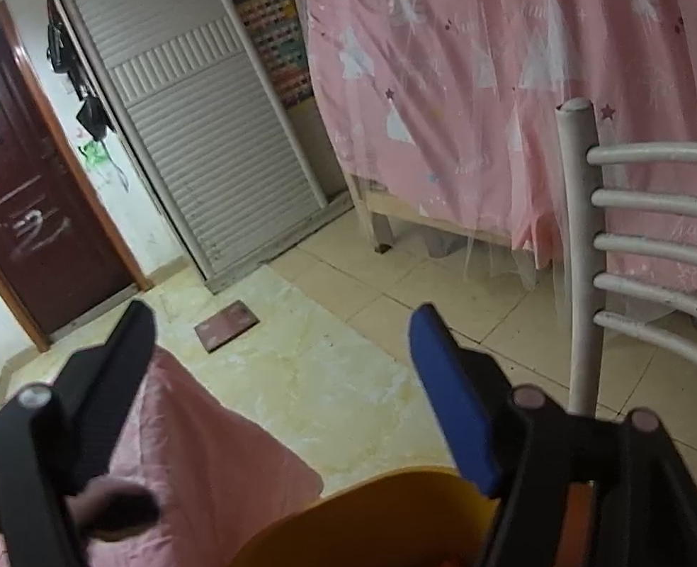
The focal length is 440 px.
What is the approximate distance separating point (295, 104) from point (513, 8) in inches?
60.18

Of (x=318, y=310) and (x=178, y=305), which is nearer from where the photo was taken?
(x=318, y=310)

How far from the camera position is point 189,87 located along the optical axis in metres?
1.801

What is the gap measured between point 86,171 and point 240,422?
2.358 meters

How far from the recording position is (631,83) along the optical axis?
0.708 metres

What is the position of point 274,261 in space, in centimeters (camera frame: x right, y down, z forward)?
(-38.5, -11.2, 225.8)

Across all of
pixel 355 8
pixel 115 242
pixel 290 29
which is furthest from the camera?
pixel 115 242

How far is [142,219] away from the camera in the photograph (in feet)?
7.969

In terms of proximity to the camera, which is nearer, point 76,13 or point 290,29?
point 76,13

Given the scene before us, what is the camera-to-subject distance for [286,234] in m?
2.307

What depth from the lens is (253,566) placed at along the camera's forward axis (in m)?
0.299

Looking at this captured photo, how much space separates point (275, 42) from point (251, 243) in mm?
1074

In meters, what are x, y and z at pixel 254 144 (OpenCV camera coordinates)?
(-0.464, -0.689, 2.063)

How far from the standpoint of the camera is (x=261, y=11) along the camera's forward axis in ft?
6.225

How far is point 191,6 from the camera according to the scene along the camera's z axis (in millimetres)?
1668

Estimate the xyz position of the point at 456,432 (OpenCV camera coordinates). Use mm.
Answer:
(24, 33, 90)

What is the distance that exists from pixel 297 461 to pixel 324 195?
198.0cm

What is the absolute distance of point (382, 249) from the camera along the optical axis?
194.7 cm

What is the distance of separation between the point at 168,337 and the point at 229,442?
1761 mm

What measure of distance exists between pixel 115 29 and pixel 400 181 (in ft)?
4.781

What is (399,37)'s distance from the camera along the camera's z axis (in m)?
1.160

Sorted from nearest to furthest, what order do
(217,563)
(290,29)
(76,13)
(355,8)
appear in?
(217,563) → (355,8) → (76,13) → (290,29)

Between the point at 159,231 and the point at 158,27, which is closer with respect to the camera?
the point at 158,27
